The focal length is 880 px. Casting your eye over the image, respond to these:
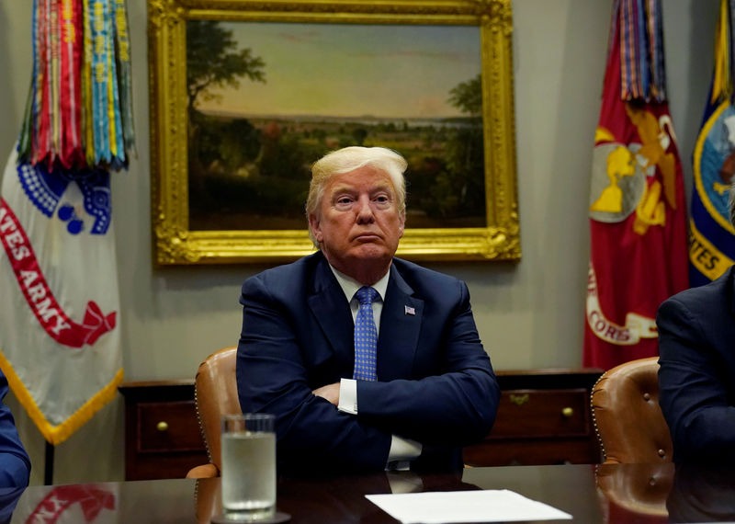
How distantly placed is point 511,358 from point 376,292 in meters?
2.25

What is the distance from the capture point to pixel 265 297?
2.53 meters

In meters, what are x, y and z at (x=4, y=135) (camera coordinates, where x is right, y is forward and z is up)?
(-1.82, 4.42, 0.63)

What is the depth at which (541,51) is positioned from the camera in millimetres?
4852

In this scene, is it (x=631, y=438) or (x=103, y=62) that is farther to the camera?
(x=103, y=62)

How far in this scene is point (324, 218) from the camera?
269 cm

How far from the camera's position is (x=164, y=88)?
4.48 m

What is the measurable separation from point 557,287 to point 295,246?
144 centimetres

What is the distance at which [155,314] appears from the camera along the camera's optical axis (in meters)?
4.47

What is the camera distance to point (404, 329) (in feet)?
8.28

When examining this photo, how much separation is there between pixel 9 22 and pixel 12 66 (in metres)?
0.23

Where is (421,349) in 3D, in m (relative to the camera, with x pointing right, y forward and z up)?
(0.16, 2.54, -0.25)

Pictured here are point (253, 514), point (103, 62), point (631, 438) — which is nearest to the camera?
point (253, 514)

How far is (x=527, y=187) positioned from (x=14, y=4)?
282cm

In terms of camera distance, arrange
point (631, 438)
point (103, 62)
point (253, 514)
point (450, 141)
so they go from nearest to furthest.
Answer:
point (253, 514) → point (631, 438) → point (103, 62) → point (450, 141)

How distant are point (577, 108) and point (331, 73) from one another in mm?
1369

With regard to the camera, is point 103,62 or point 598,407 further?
point 103,62

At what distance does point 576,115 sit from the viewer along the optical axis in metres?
4.84

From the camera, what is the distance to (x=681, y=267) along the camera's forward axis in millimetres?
4574

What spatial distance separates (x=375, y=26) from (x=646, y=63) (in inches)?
56.0

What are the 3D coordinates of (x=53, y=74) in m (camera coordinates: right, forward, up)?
(-1.41, 3.96, 0.84)

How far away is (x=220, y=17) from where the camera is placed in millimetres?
4559

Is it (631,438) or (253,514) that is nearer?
(253,514)
